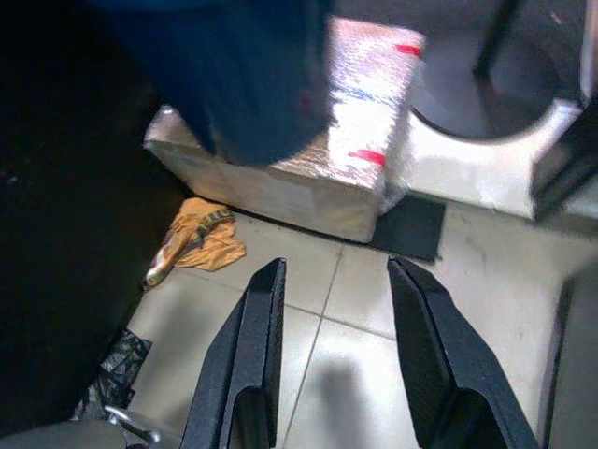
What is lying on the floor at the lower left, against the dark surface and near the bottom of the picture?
A crumpled piece of shiny black plastic
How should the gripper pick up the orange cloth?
Pinch a raised fold and lift gently
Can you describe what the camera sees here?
Two dark gripper fingers point out over a pale tiled floor. Beyond them are a box with a shiny wrapped surface and red marks, a blurry blue object in front of it, and a crumpled cloth on the floor to the left. Dark shapes fill the left side, and a round dark base stands at the upper right.
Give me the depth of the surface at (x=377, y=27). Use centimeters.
64.2
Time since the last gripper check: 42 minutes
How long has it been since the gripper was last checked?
42 minutes
